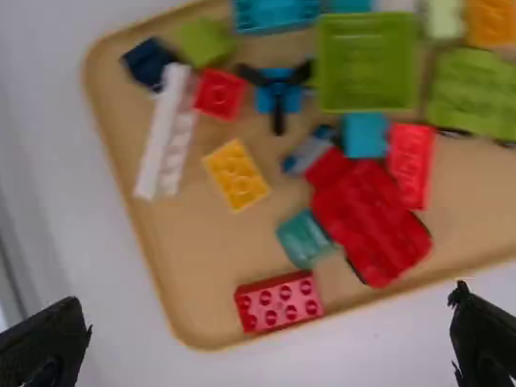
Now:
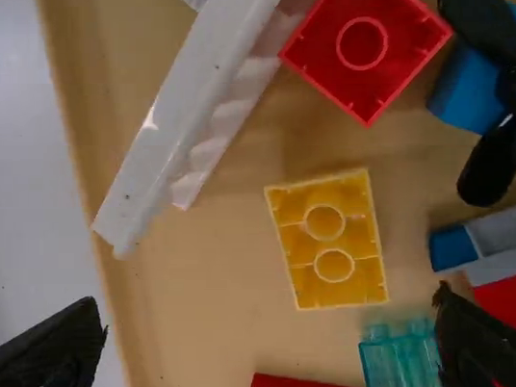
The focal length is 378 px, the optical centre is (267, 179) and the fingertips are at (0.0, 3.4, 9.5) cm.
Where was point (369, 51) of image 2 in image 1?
[222, 97]
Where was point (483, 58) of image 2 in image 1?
[260, 86]
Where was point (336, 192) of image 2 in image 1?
[231, 152]
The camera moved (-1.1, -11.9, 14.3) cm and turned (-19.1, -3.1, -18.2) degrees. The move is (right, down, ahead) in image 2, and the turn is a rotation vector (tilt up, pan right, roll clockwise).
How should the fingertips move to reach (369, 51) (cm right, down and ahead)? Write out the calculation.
Same point in image 1: (222, 97)
Lens distortion: small
Corrected for the turn = (222, 97) rotated by (19.1, 3.1, 18.2) degrees = (291, -57)
Parallax in y = -57 − 51 = -108 px
Pixels from centre = -57 − 179 = -236 px
Depth = (focal length × move down − pixels from centre × move ahead) ÷ parallax = (378 × (-11.9) − (-236) × 14.3) ÷ (-108) = (-4498.2 − (-3374.8)) ÷ (-108) = -1123.4 ÷ (-108) = 10.4 cm
Right of the camera = (x − centre x) × depth ÷ focal length = (369 − 267) × 10.4 ÷ 378 = 2.8 cm
Down from the camera = (y − centre y) × depth ÷ focal length = (51 − 179) × 10.4 ÷ 378 = -3.5 cm
Offset = (right, down, depth) − fingertips = (2.8, -3.5, 10.4) − (0.0, 3.4, 9.5) = (2.8, -6.9, 0.9) cm
If I closed now, would that point be between the fingertips? no
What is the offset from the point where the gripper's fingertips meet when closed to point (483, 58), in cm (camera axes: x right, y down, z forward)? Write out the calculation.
Same point in image 1: (260, 86)
Lens distortion: small
Corrected for the turn = (260, 86) rotated by (19.1, 3.1, 18.2) degrees = (337, -57)
Parallax in x = 337 − 483 = -146 px
Pixels from centre = 337 − 267 = 70 px
Depth = (focal length × move right − pixels from centre × move ahead) ÷ parallax = (378 × (-1.1) − 70 × 14.3) ÷ (-146) = (-415.8 − 1001) ÷ (-146) = -1416.8 ÷ (-146) = 9.7 cm
Right of the camera ≈ 5.7 cm
Down from the camera ≈ -3.2 cm
Offset = (right, down, depth) − fingertips = (5.7, -3.2, 9.7) − (0.0, 3.4, 9.5) = (5.7, -6.6, 0.2) cm
If I closed now, would that point be between the fingertips? no
